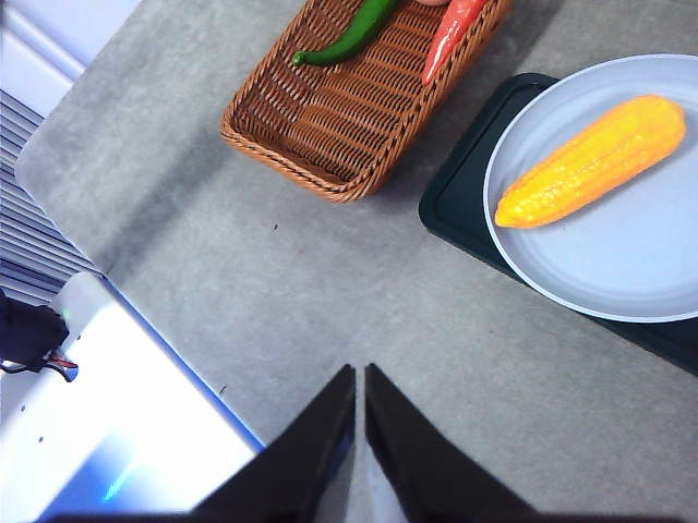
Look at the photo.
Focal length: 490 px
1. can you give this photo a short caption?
toy-like veggies on a grey tabletop
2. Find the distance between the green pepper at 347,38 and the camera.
19.1 inches, roughly.
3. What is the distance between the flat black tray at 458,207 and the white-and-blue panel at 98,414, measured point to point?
Looks like 15.3 inches.
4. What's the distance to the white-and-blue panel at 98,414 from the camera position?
The camera is 18.7 inches from the white-and-blue panel at 98,414.
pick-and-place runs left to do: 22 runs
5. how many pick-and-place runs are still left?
there are 22 runs left to do.
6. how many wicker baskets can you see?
there's one wicker basket.
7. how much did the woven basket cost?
can't tell the price from a photo
